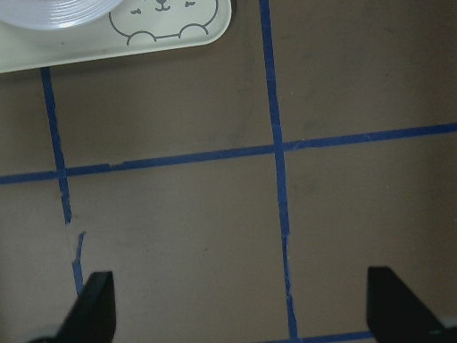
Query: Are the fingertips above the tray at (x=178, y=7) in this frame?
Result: no
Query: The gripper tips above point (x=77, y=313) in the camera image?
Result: yes
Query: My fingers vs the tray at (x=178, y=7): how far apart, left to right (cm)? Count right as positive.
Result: -4.3
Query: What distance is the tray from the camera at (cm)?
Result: 43.7
